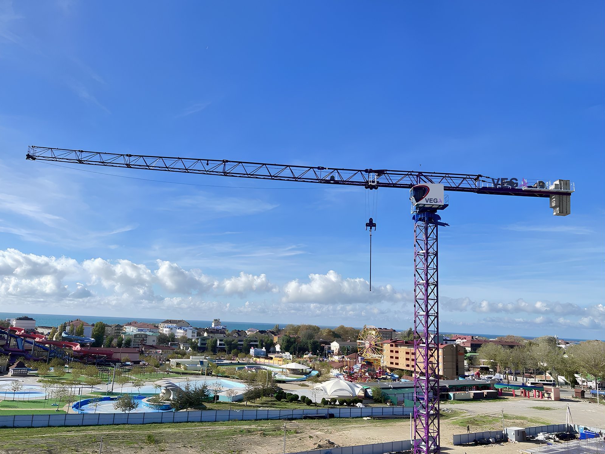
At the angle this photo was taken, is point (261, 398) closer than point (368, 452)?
No

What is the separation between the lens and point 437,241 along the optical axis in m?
42.7

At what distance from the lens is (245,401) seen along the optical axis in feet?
207

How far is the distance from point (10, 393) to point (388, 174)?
195 ft

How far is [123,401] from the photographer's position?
50454 mm

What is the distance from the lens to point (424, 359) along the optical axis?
41524mm

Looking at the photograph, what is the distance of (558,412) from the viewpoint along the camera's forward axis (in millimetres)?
65661

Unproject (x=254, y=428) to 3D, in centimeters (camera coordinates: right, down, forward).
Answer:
(-512, 2164, 4610)

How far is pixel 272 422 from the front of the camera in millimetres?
49973

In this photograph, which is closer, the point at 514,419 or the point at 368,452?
the point at 368,452

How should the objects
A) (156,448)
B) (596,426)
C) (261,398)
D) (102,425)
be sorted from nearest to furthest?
1. (156,448)
2. (102,425)
3. (596,426)
4. (261,398)

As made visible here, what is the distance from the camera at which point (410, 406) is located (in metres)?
62.4

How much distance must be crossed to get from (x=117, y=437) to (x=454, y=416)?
43.8 meters

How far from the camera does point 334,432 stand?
46.3 metres

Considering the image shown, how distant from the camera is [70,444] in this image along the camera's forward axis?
119ft

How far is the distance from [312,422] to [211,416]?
11.9 meters

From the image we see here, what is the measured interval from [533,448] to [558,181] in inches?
1095

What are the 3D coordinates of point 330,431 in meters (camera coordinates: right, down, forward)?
(3.04, 22.32, 46.91)

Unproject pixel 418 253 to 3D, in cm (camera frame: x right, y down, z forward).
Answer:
(1163, 263, 4284)

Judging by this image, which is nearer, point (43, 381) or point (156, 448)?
point (156, 448)

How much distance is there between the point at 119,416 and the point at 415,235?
3618 centimetres

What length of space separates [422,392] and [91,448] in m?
31.3

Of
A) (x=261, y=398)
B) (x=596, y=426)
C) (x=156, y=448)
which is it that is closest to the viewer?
(x=156, y=448)
